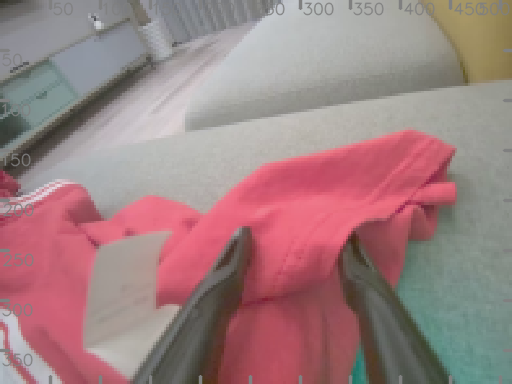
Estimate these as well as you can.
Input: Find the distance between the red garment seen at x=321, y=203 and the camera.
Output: Maybe 124 mm.
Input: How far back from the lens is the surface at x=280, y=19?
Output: It's about 835 mm away.
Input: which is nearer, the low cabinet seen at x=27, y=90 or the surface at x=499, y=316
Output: The surface at x=499, y=316 is nearer the lens.
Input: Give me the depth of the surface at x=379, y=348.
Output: Around 57 mm.
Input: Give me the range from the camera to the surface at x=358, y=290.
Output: The depth is 73 mm.
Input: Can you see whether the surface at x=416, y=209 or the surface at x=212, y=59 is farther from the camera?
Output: I think the surface at x=212, y=59.
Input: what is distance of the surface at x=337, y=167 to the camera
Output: About 138 mm from the camera.
